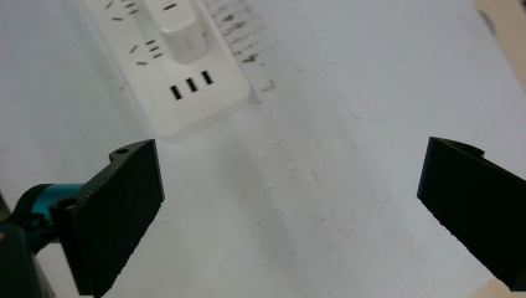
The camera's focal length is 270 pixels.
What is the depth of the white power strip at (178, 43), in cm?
22.2
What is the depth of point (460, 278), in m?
0.26
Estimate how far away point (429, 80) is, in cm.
28.2
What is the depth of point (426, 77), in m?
0.28
